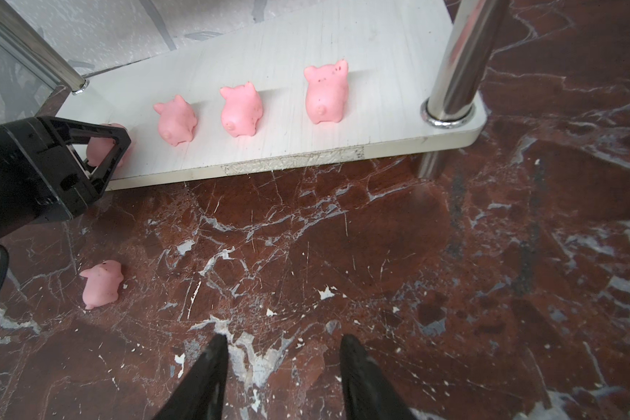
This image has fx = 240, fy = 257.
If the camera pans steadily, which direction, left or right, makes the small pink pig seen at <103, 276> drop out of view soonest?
Right
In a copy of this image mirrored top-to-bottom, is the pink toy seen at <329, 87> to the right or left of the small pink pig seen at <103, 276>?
Right
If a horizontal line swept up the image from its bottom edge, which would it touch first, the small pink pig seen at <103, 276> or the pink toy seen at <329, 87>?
The small pink pig
